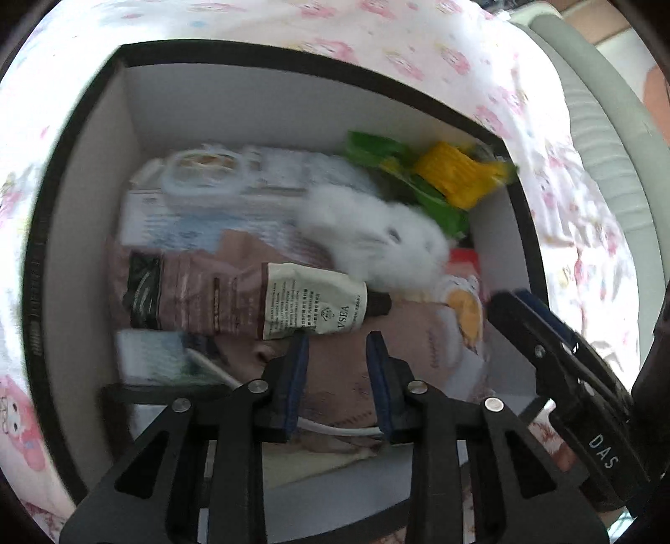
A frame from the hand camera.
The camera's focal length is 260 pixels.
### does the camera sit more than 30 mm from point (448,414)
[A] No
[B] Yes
B

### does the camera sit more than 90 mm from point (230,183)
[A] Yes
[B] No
A

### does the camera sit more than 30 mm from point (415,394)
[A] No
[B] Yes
B

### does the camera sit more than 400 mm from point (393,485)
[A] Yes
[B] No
B

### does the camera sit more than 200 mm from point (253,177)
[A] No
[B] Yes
A

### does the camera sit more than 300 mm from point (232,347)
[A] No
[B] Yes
A

